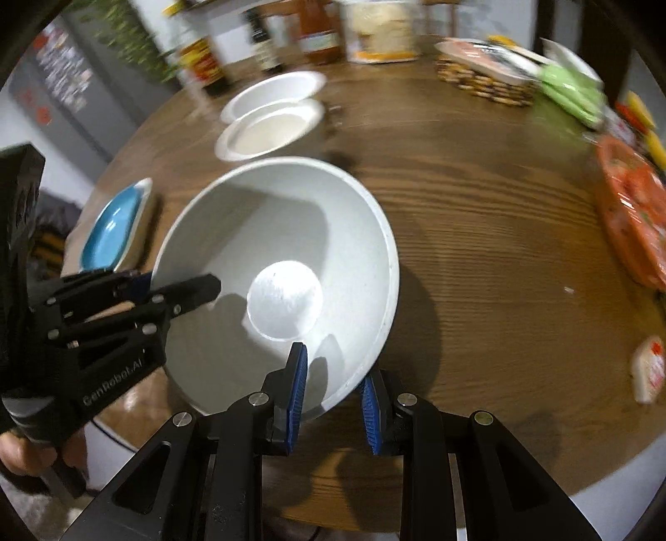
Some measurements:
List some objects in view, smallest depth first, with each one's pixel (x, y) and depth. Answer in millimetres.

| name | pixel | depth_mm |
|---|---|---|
| white bowl | [290, 127] | 194 |
| white bowl | [297, 85] | 243 |

